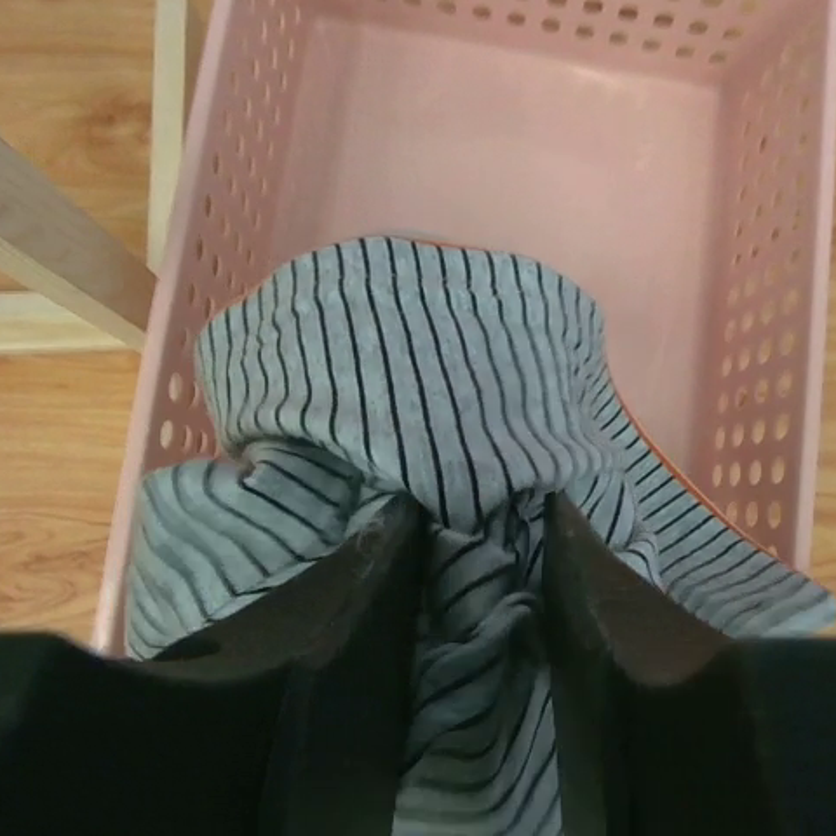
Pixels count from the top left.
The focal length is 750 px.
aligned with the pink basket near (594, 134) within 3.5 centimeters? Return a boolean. false
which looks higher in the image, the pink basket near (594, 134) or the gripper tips the pink basket near (594, 134)
